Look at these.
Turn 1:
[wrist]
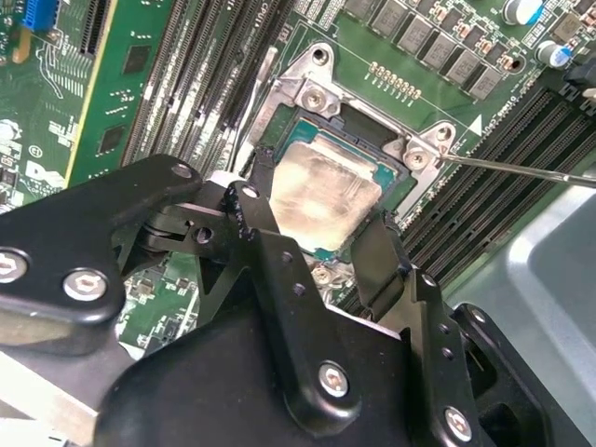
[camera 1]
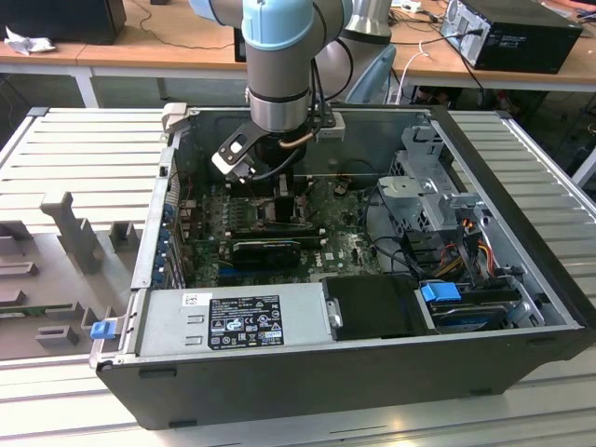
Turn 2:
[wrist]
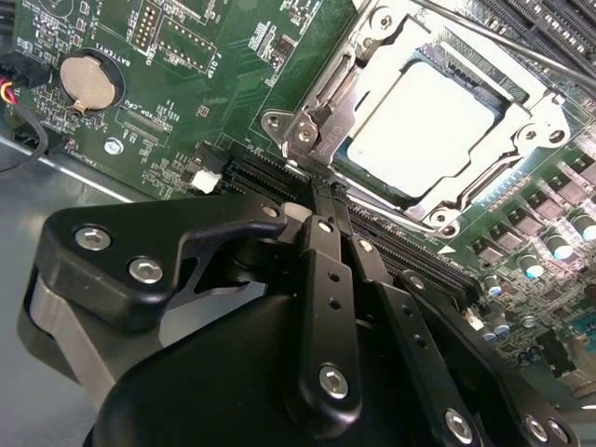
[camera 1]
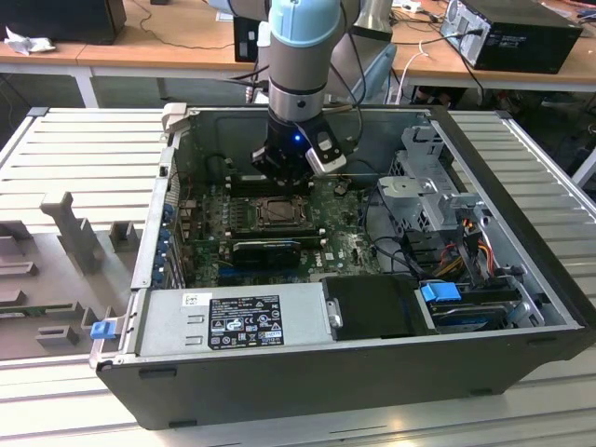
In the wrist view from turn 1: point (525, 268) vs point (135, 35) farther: Point (525, 268).
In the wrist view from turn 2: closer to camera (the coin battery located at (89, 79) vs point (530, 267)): The coin battery located at (89, 79).
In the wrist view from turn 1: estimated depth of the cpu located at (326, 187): 15 centimetres.
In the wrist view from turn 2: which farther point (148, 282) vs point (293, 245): Point (293, 245).
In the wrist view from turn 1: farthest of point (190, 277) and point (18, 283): Point (190, 277).
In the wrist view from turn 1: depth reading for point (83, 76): 13 centimetres.
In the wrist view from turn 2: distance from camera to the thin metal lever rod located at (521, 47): 12 centimetres.
